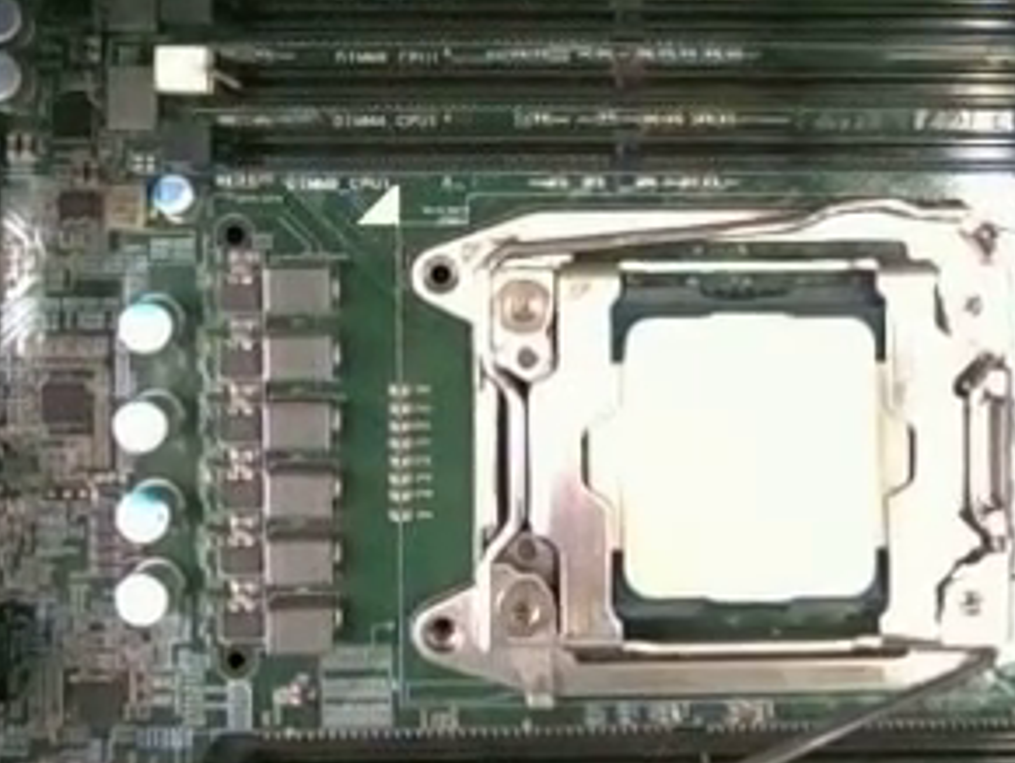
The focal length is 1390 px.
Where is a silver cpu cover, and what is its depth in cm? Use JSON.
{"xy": [747, 414], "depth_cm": 21.0}
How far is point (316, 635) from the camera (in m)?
0.209
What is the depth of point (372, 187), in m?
0.216
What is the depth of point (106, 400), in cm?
21.5
